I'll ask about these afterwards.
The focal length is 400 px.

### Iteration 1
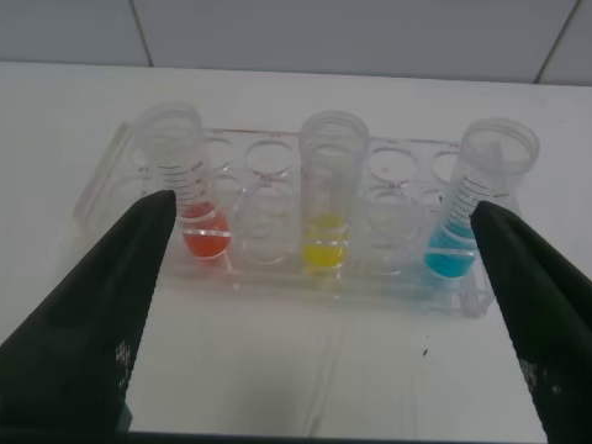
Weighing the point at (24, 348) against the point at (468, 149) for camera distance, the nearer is the point at (24, 348).

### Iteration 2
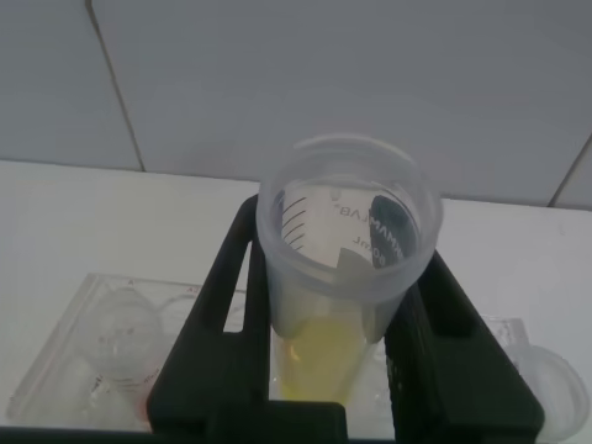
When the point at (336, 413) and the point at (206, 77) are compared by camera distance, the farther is the point at (206, 77).
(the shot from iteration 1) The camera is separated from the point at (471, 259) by 224mm.
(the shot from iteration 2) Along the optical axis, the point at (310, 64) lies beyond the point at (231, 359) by 236mm.
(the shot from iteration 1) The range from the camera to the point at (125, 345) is 85mm.
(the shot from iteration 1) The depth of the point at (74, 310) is 77mm.
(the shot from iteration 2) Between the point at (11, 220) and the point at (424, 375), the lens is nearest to the point at (424, 375).
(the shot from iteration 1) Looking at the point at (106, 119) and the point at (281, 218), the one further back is the point at (106, 119).
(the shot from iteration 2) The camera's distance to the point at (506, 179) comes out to 359mm.
